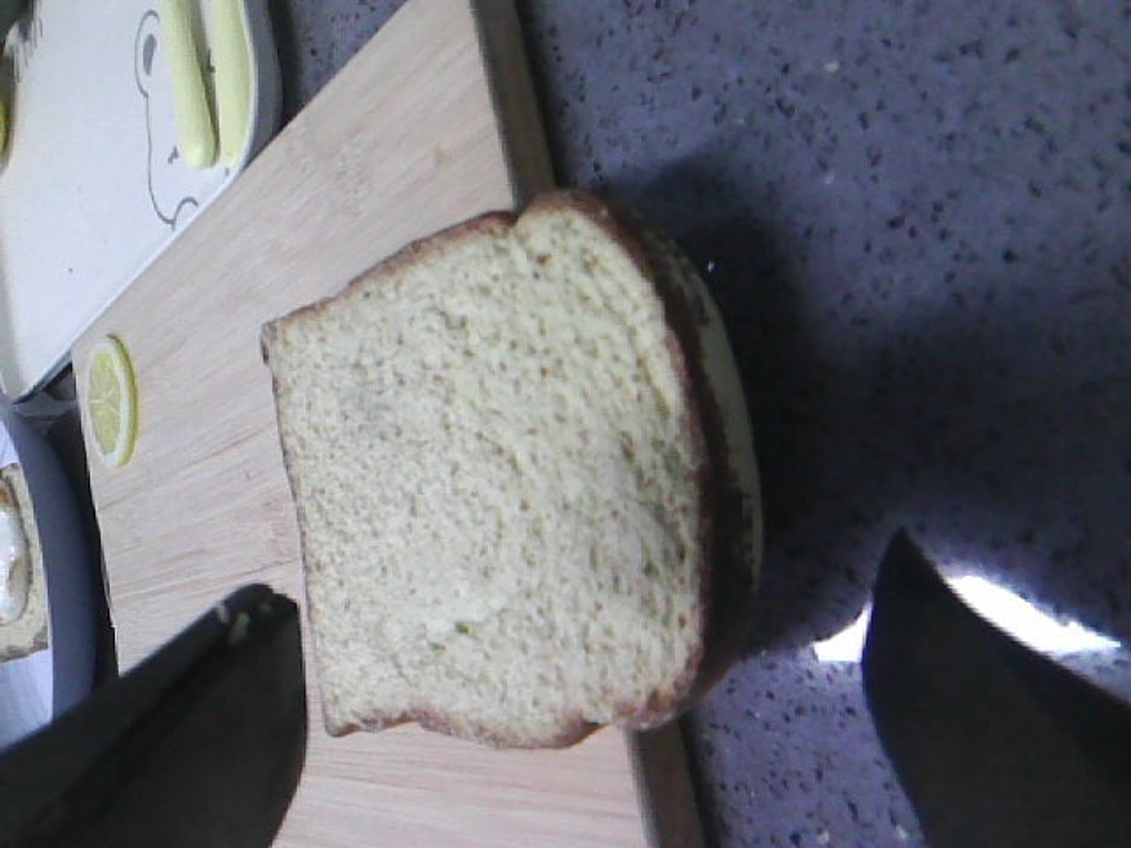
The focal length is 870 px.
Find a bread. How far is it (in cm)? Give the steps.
Position in the image: (497, 479)
Edge pixels: (460, 226), (544, 746)
Apparent span = sqrt((544 - 460)^2 + (746 - 226)^2) = 527 px
Actual span: about 10.9 cm
Distance = focal length * actual span / apparent span = 870 * 10.9 / 527 = 18.0 cm
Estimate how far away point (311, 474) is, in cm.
24.0
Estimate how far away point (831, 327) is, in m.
0.164
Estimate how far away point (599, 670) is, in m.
0.165
